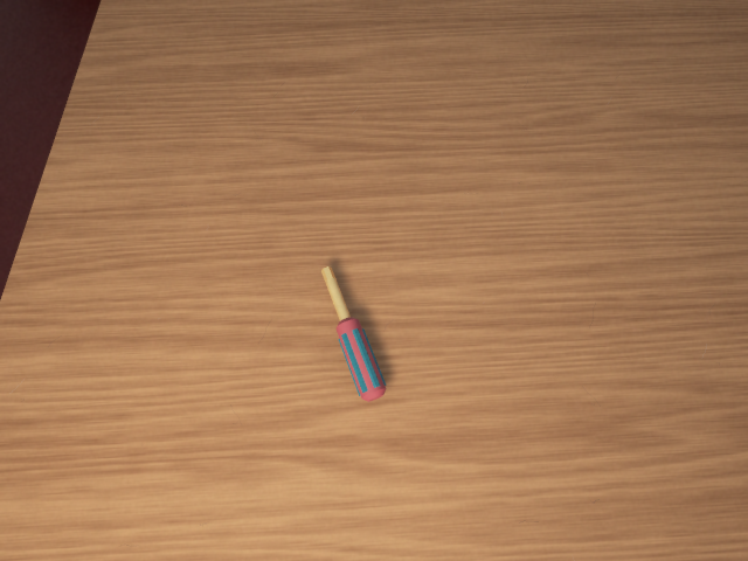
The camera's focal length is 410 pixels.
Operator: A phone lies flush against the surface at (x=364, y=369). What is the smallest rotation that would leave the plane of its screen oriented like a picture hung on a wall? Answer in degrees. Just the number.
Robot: 83
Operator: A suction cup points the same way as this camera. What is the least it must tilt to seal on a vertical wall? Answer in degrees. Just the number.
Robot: 67
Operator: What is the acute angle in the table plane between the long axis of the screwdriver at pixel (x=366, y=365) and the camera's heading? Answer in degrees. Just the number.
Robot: 21
